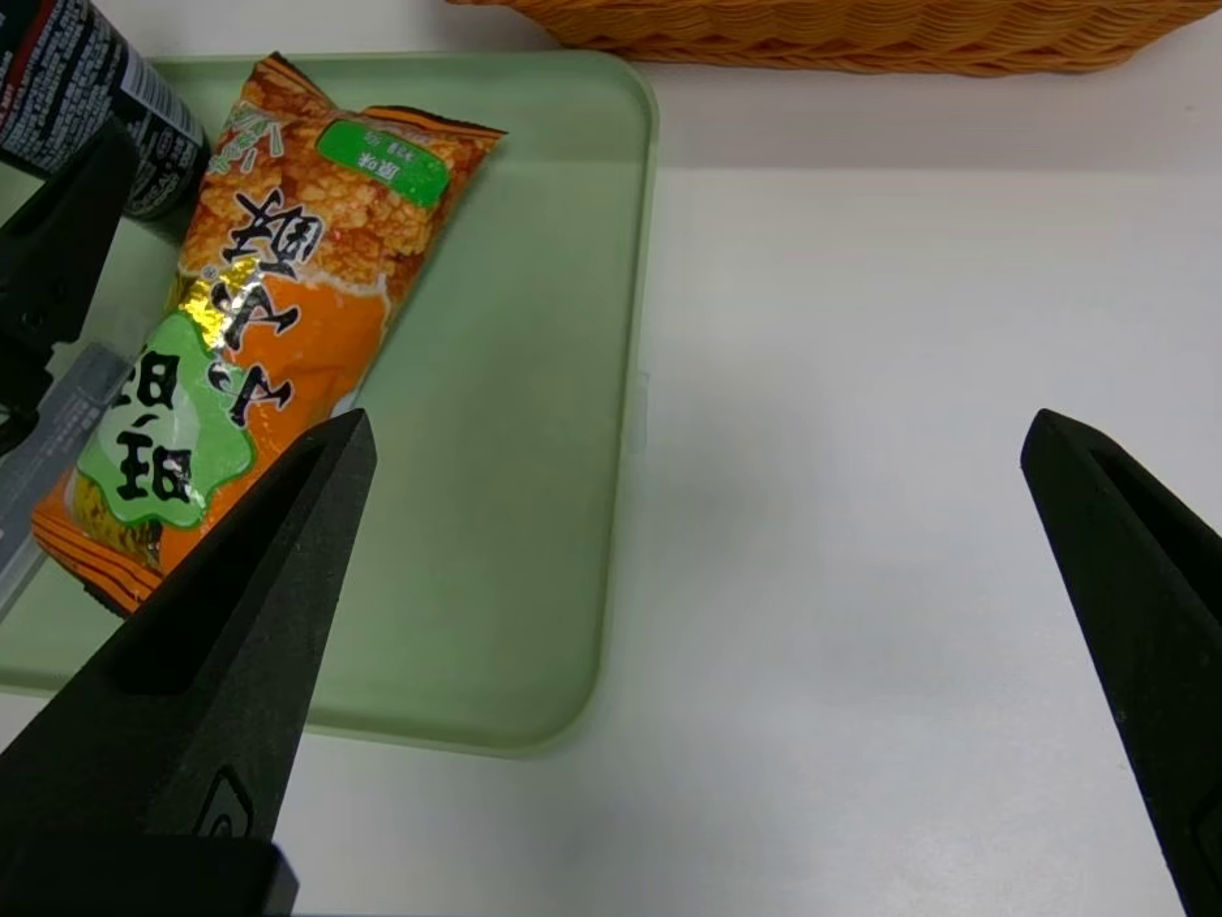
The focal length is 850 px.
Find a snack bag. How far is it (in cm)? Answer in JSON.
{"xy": [264, 328], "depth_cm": 27.8}
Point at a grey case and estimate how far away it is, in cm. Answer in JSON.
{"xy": [9, 501], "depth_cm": 32.7}
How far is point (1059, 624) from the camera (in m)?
0.278
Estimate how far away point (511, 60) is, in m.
0.340
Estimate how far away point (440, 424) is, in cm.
32.3
